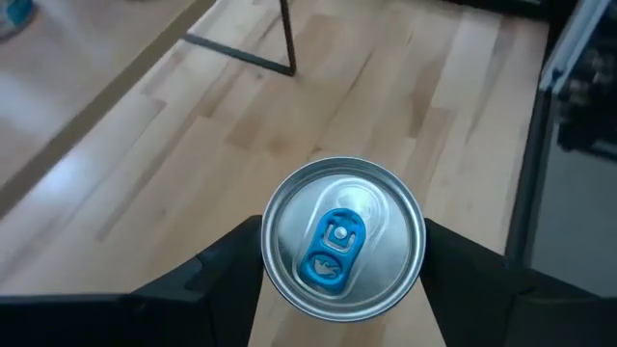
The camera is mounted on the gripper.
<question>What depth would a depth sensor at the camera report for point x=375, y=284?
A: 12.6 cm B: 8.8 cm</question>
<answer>B</answer>
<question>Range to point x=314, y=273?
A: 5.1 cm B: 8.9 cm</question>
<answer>B</answer>
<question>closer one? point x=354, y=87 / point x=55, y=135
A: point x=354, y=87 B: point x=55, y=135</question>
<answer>B</answer>
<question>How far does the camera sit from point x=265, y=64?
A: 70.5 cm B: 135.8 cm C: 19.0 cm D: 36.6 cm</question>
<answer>D</answer>
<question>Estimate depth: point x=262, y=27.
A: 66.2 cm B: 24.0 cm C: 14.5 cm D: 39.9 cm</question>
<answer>D</answer>
